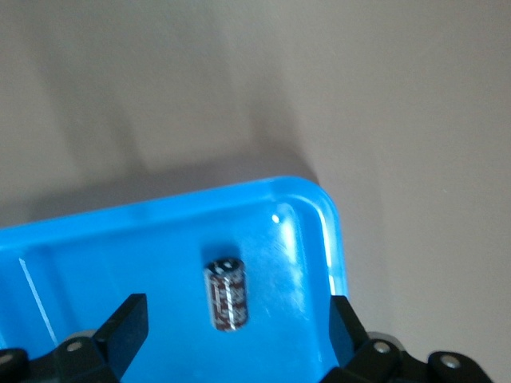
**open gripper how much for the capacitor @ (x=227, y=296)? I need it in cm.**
Around 2.7 cm, I'd say.

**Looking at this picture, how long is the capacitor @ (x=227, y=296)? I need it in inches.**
That's around 2.1 in.

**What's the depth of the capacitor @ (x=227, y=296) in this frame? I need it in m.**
About 0.218 m.

